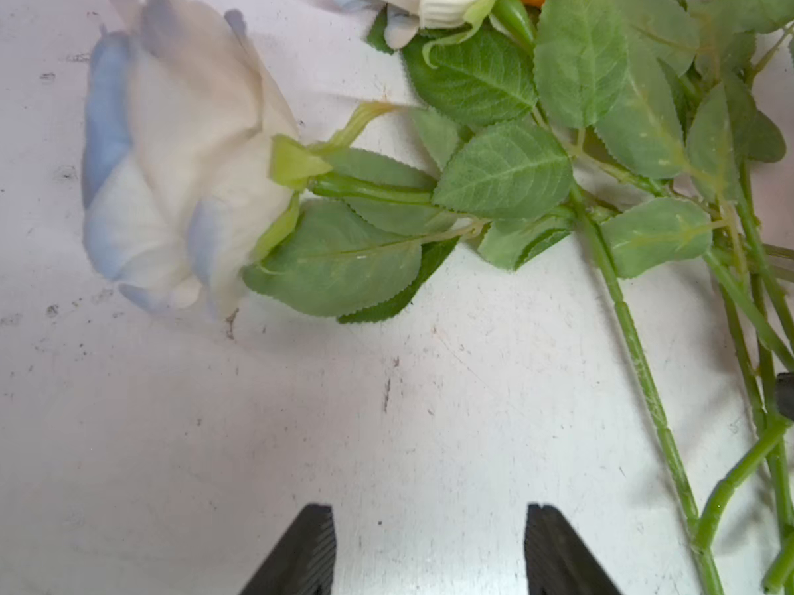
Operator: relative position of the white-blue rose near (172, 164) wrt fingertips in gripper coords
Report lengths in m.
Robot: Left 0.054 metres, then up 0.066 metres, then forward 0.033 metres
